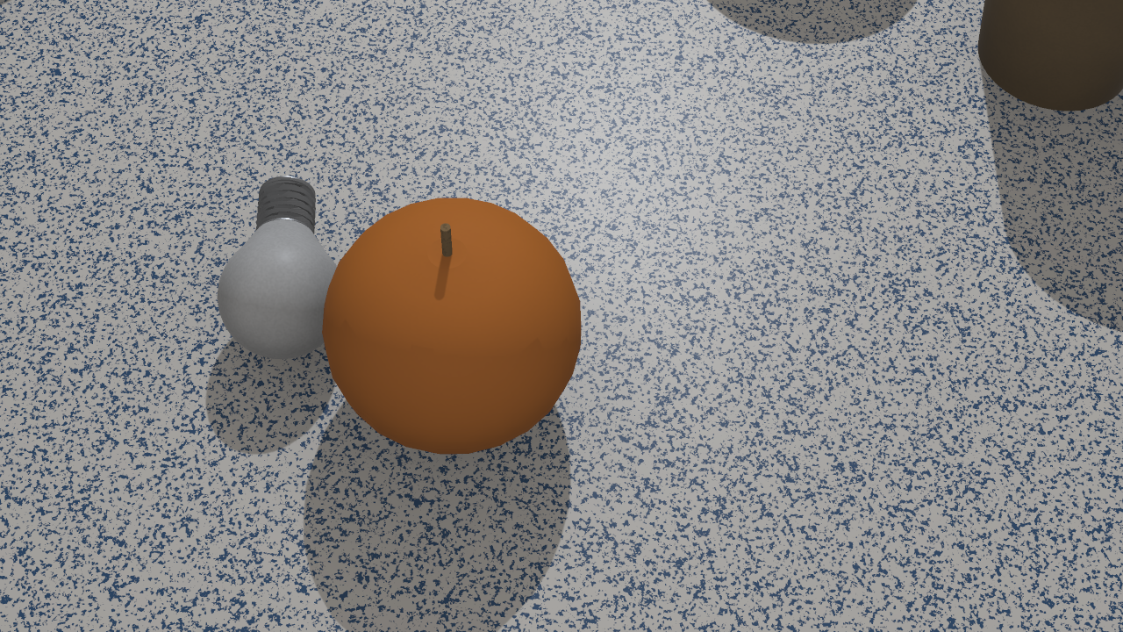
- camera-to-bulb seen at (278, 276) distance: 403mm.
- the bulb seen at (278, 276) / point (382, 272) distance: 44mm.
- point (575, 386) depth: 424mm.
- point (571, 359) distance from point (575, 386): 39mm.
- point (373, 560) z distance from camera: 392mm.
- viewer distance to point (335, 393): 421mm.
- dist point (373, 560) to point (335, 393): 54mm.
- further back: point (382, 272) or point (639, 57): Point (639, 57).
